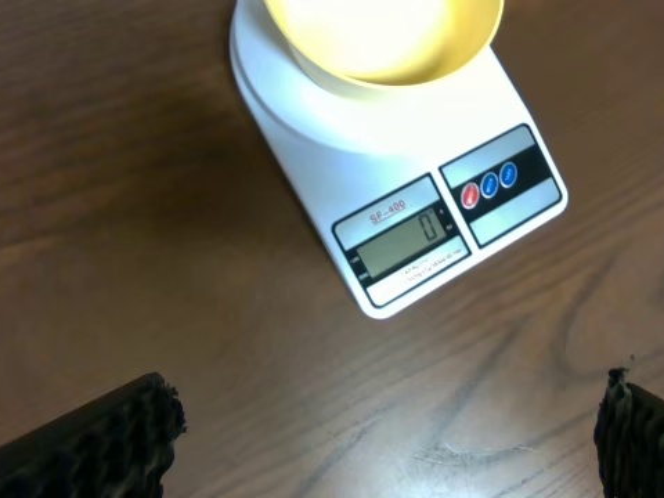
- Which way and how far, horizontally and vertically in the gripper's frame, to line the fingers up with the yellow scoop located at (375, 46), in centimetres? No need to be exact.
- left 1 cm / up 6 cm
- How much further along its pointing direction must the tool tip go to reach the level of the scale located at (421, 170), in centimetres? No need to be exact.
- 19 cm
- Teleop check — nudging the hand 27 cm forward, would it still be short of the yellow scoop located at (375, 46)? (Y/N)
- N
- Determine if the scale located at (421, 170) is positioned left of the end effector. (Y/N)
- N
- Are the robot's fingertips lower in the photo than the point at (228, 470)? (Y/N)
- N
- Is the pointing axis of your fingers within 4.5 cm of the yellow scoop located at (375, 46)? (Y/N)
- N
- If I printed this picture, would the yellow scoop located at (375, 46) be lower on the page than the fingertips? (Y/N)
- N
